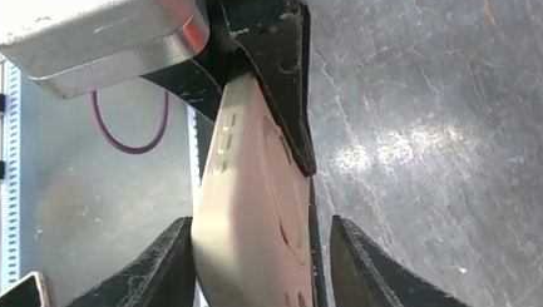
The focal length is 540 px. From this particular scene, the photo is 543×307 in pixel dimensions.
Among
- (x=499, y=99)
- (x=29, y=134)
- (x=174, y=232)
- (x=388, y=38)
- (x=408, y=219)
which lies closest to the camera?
(x=174, y=232)

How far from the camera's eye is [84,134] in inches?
28.36

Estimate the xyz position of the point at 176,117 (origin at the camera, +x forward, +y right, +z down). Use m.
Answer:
(0.626, -0.110, -0.042)

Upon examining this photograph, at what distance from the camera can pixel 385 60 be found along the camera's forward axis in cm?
48.7

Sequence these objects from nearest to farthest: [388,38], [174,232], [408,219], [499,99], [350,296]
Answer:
1. [350,296]
2. [174,232]
3. [499,99]
4. [408,219]
5. [388,38]

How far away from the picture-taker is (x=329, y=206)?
498 millimetres

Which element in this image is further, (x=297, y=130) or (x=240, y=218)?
(x=297, y=130)

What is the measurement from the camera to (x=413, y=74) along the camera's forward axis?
18.54 inches

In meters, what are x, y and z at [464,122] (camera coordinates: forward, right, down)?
(0.439, 0.157, -0.025)

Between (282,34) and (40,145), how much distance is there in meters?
0.686

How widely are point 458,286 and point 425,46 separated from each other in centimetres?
20.2

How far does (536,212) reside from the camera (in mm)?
399

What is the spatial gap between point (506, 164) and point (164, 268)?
374 millimetres

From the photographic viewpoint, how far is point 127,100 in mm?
679

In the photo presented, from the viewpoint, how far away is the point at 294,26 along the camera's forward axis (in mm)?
173

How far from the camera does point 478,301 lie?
0.412 metres

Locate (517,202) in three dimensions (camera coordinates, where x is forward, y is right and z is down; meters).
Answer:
(0.407, 0.186, 0.037)

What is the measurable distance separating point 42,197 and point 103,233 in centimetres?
14.7

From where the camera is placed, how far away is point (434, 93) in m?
0.456

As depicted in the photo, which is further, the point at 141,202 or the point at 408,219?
the point at 141,202

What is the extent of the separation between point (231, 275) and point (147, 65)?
0.052 meters

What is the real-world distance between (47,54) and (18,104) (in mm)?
793

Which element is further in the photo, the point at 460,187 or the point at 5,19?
the point at 460,187
